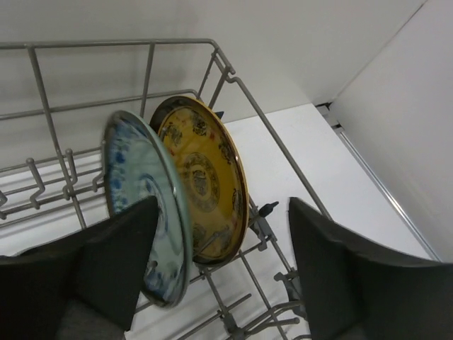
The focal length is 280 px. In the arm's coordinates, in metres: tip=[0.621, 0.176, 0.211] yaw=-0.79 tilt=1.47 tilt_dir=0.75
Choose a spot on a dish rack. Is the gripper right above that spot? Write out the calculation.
Dish rack: at (106, 44)
Spot straight below the gripper: (176, 278)
Error right in the image ≈ -0.094 m
Error up in the image ≈ 0.133 m
Image right, in the arm's axes = (cos(yaw), sin(yaw)) = (cos(-0.79), sin(-0.79)) = (0.704, -0.710)
Image up, in the arm's axes = (-sin(yaw), cos(yaw)) = (0.710, 0.704)
Move = error right × image right + error up × image up = -0.094 × (0.704, -0.710) + 0.133 × (0.710, 0.704) = (0.028, 0.160) m
New position = tip + move = (0.621, 0.176) + (0.028, 0.160) = (0.649, 0.336) m
Distance to move = √(0.028² + 0.160²) = 0.162 m
Lined up (within 0.02 m)? 0.162 ≥ 0.02, so no
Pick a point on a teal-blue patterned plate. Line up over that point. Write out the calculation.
Teal-blue patterned plate: at (138, 191)
Spot straight below the gripper: (176, 278)
Error right in the image ≈ -0.050 m
Error up in the image ≈ 0.043 m
Image right, in the arm's axes = (cos(yaw), sin(yaw)) = (cos(-0.79), sin(-0.79)) = (0.704, -0.710)
Image up, in the arm's axes = (-sin(yaw), cos(yaw)) = (0.710, 0.704)
Move = error right × image right + error up × image up = -0.050 × (0.704, -0.710) + 0.043 × (0.710, 0.704) = (-0.005, 0.066) m
New position = tip + move = (0.621, 0.176) + (-0.005, 0.066) = (0.616, 0.242) m
Distance to move = √((-0.005)² + 0.066²) = 0.066 m
Lined up already (within 0.02 m)? 0.066 ≥ 0.02, so no
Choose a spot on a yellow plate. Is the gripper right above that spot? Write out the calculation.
Yellow plate: at (205, 177)
Spot straight below the gripper: (176, 278)
Error right in the image ≈ 0.003 m
Error up in the image ≈ 0.061 m
Image right, in the arm's axes = (cos(yaw), sin(yaw)) = (cos(-0.79), sin(-0.79)) = (0.704, -0.710)
Image up, in the arm's axes = (-sin(yaw), cos(yaw)) = (0.710, 0.704)
Move = error right × image right + error up × image up = 0.003 × (0.704, -0.710) + 0.061 × (0.710, 0.704) = (0.045, 0.041) m
New position = tip + move = (0.621, 0.176) + (0.045, 0.041) = (0.666, 0.217) m
Distance to move = √(0.045² + 0.041²) = 0.061 m
Lined up (within 0.02 m)? 0.061 ≥ 0.02, so no
